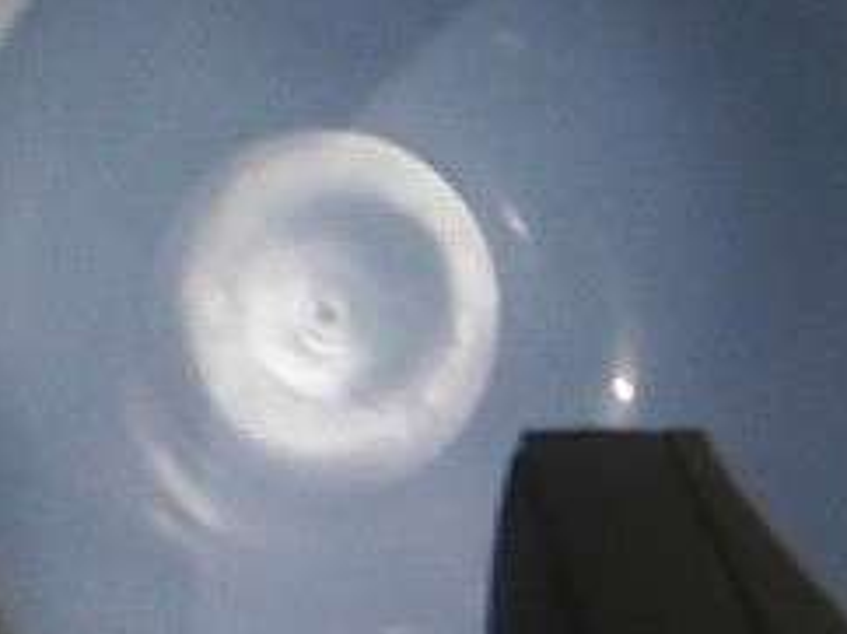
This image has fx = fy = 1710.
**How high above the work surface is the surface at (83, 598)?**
0.047 meters

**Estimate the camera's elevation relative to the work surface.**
0.270 meters

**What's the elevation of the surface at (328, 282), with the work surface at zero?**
0.000 meters

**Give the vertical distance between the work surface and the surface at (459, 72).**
0.023 meters

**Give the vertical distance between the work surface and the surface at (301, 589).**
0.024 meters

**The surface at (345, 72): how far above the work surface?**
0.022 meters

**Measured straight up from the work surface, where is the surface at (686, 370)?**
0.032 meters

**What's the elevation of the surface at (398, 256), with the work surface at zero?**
0.000 meters

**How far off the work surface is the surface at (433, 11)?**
0.030 meters

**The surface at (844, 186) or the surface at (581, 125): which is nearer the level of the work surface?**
the surface at (581, 125)

